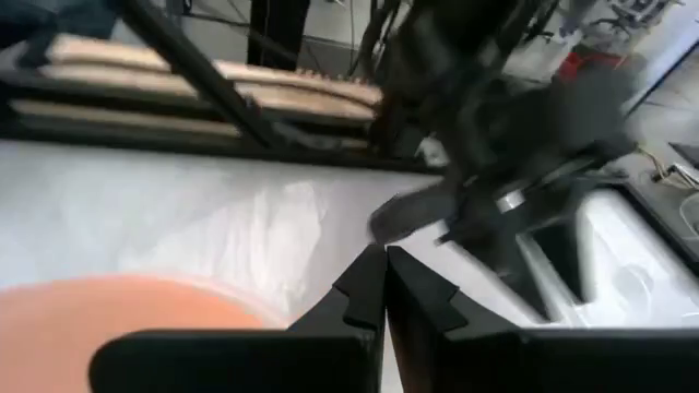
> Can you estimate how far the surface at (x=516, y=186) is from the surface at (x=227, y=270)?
Looks like 20.4 cm.
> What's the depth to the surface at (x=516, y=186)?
It's roughly 20.8 cm from the lens.
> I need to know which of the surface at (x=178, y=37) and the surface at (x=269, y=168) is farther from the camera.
The surface at (x=269, y=168) is further away.
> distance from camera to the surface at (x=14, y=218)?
Depth: 24.3 cm.
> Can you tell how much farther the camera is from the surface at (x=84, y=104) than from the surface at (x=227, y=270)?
Close to 5.6 cm.
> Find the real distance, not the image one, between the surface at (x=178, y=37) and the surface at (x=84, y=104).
roughly 12.6 cm
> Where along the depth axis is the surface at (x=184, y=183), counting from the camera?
Somewhere near 30.7 cm.
